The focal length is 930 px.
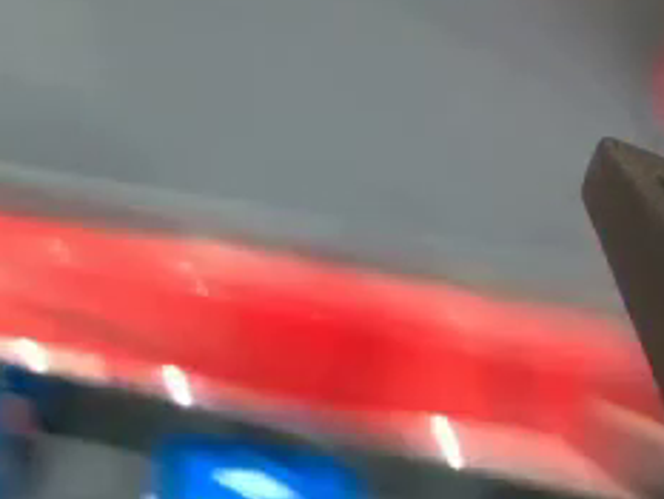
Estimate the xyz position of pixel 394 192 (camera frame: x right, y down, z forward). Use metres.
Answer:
(0.014, -0.013, 0.223)

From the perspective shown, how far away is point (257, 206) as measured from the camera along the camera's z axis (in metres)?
0.216

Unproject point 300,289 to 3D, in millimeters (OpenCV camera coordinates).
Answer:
(-8, 9, 216)

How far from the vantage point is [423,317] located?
21.7 centimetres

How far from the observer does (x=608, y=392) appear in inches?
8.91

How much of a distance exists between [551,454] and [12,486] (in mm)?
413

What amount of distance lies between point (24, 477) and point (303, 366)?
1.298 ft

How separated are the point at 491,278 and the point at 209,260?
6.3 centimetres

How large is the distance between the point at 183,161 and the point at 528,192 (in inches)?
3.18

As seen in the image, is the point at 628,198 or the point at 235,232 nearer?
the point at 628,198

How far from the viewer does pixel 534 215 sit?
0.224 m

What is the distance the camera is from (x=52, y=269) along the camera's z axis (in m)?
0.219

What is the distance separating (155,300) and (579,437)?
0.105m

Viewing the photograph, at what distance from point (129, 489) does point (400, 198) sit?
1.327ft

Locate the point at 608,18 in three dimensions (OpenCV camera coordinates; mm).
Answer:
(73, -62, 263)

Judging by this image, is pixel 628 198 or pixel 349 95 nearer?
pixel 628 198

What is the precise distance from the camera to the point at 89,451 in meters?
0.575

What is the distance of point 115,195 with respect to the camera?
214mm

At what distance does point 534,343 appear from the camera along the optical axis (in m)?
0.219

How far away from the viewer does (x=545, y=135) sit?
0.238 metres

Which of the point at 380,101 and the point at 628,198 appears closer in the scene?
the point at 628,198
